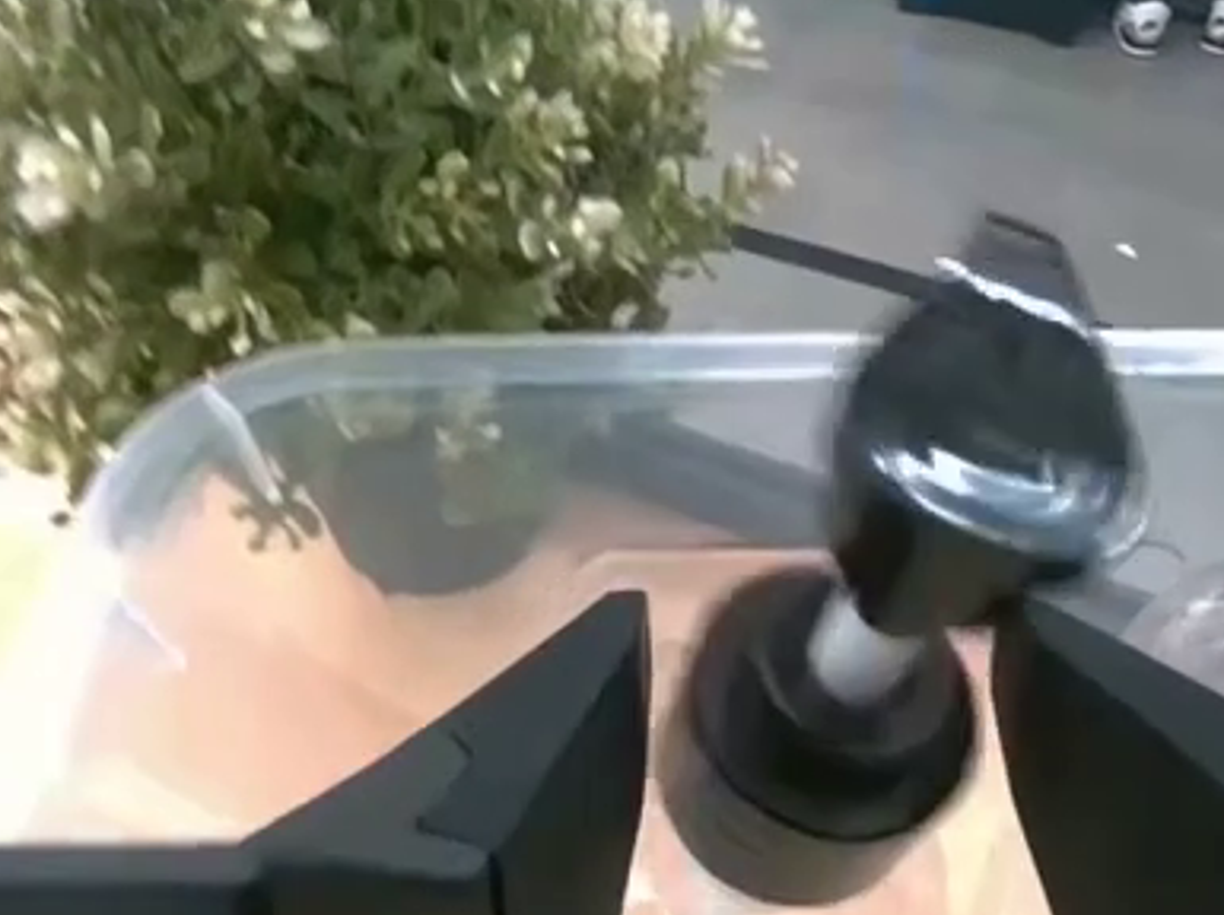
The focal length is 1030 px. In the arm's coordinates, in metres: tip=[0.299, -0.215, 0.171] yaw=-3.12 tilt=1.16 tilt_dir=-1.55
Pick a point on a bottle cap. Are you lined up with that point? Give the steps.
Bottle cap: at (939, 487)
Going straight down, the gripper lands at: (828, 654)
Error right in the image ≈ 0.009 m
Error up in the image ≈ 0.002 m
Image right, in the arm's axes = (cos(yaw), sin(yaw)) = (cos(-3.12), sin(-3.12)) = (-1.000, -0.022)
Image up, in the arm's axes = (-sin(yaw), cos(yaw)) = (0.022, -1.000)
Move = error right · image right + error up · image up = 0.009 · (-1.000, -0.022) + 0.002 · (0.022, -1.000) = (-0.009, -0.002) m
Goal = tip + move = (0.299, -0.215) + (-0.009, -0.002) = (0.290, -0.217) m
Distance to move = √((-0.009)² + (-0.002)²) = 0.009 m
Lined up (within 0.02 m)? 0.009 < 0.02, so yes
